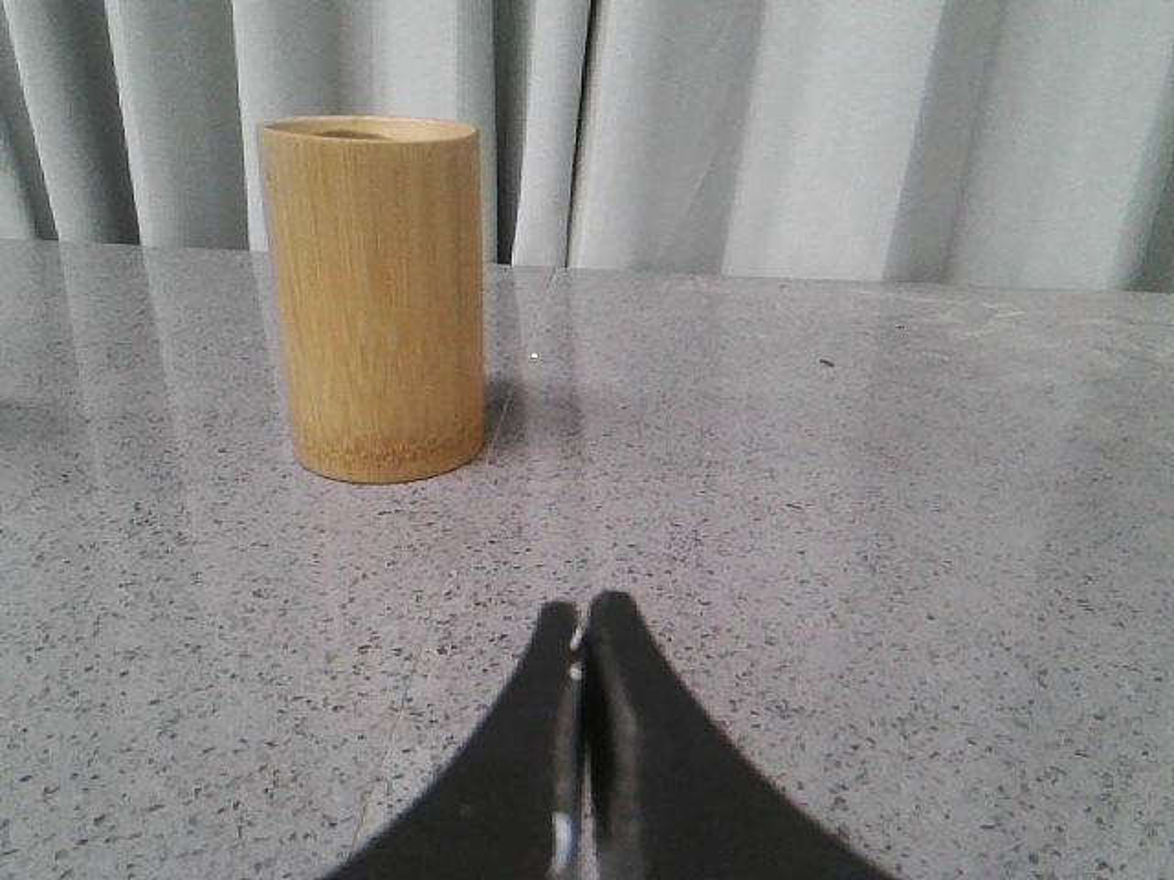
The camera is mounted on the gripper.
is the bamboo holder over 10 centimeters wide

No.

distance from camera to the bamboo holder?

Approximately 32.0 centimeters.

